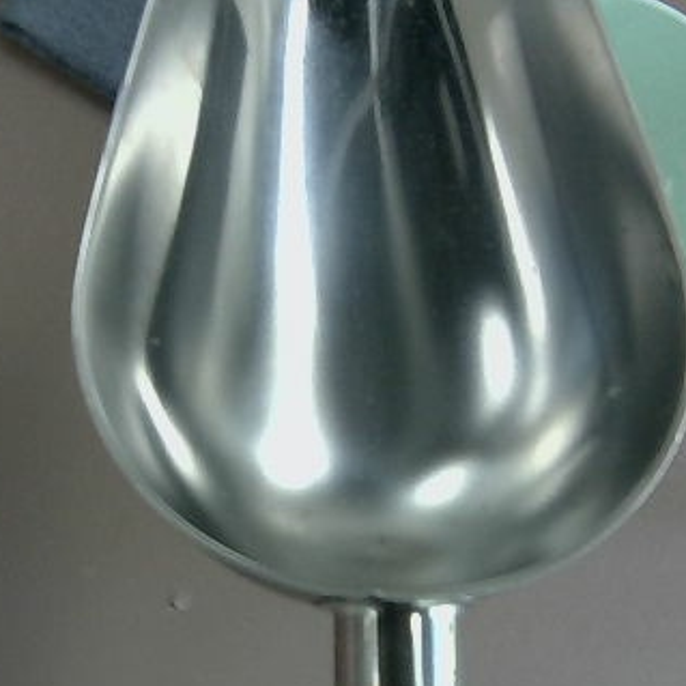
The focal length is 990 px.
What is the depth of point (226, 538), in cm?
14.5
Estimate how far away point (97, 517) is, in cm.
35.8
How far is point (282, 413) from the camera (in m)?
0.150
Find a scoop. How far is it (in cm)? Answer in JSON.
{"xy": [386, 323], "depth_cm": 15.4}
